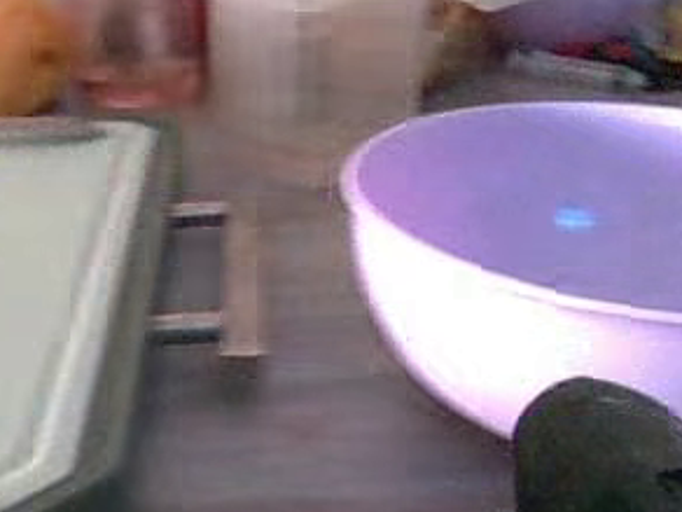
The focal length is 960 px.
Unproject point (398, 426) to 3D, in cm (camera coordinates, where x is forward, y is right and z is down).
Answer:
(24.9, 1.4, 4.5)

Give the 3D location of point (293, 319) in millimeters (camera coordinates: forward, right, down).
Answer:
(300, -16, 20)

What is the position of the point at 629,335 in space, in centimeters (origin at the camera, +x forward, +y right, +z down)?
(18.2, 5.2, 1.5)

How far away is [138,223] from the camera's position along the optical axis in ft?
1.035

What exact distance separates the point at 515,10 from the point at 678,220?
1.131 feet

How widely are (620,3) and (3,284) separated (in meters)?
0.438

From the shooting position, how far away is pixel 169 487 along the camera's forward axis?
22.0cm

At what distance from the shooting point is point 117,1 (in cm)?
50.5

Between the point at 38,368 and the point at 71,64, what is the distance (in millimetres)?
317

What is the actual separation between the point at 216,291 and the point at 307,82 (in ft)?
0.419

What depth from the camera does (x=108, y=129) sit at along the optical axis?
1.333ft

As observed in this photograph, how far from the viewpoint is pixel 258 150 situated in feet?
1.351

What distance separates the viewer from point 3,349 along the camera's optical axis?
0.235m

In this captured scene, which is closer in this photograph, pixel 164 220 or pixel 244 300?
pixel 244 300

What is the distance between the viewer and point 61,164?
14.45 inches

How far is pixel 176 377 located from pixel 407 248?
0.092 m

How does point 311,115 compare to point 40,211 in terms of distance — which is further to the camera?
point 311,115

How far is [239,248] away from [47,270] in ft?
0.204

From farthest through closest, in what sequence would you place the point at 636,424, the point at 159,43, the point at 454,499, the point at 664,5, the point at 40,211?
the point at 664,5 → the point at 159,43 → the point at 40,211 → the point at 454,499 → the point at 636,424

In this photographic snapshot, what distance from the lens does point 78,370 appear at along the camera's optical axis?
8.92 inches

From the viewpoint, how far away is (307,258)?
34.3 cm

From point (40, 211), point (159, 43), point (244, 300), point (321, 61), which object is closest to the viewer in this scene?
point (244, 300)

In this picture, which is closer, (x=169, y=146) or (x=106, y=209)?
(x=106, y=209)
